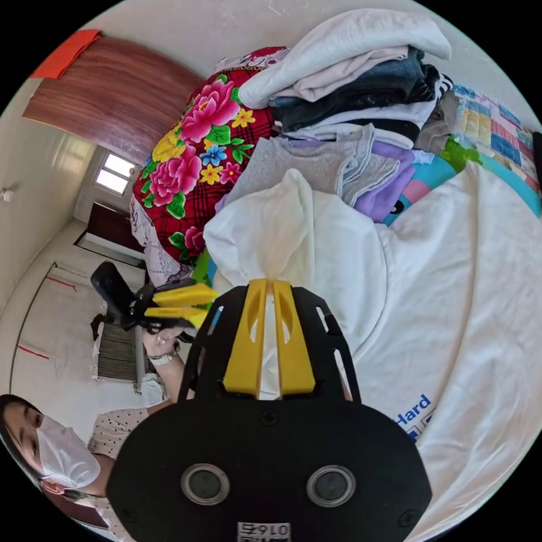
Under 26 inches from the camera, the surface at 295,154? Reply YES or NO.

YES

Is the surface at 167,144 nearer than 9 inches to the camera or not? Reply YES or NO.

NO

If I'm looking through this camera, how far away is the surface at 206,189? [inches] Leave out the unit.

18.8

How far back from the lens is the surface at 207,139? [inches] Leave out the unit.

18.5

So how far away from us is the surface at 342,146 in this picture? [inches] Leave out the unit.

9.1

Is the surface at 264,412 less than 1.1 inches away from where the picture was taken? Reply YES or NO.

NO

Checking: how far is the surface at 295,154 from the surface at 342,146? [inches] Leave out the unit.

4.5

